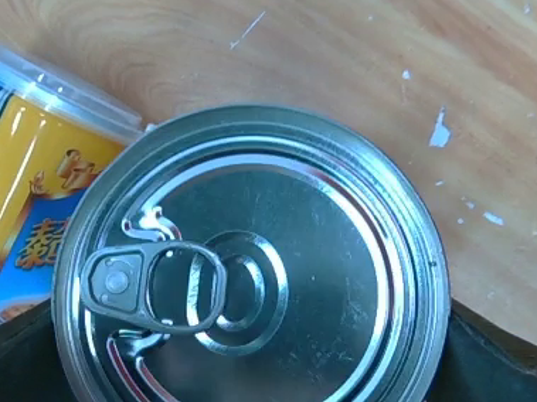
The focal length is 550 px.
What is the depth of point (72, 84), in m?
0.20
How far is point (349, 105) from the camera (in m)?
0.23
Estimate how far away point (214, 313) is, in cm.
11.4
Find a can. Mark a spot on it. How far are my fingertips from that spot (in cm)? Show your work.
Where the fingertips would meet: pixel (255, 300), depth ≈ 14.9 cm
Can: pixel (252, 292), depth ≈ 11.7 cm
Forward = object depth - fingertip depth = 11.7 - 14.9 = -3.2 cm
Right of the fingertips ≈ 0.1 cm
Down from the fingertips ≈ -0.6 cm
Total distance = sqrt(forward^2 + right^2 + down^2) = sqrt((-3.2)^2 + 0.1^2 + (-0.6)^2) = 3.3 cm
